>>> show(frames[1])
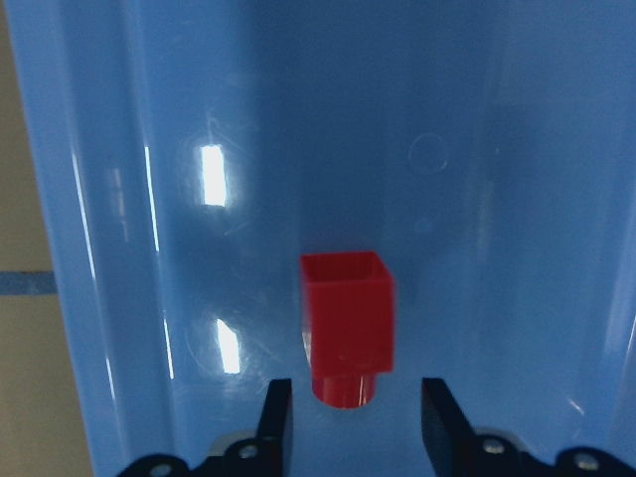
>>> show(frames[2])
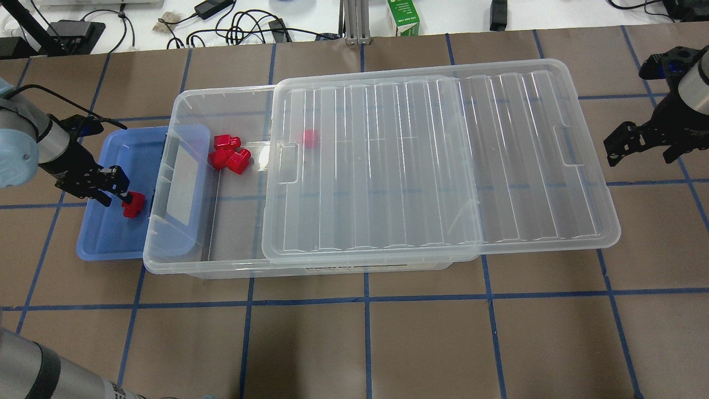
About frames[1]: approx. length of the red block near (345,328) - 5.9 cm
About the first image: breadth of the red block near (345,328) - 3.0 cm
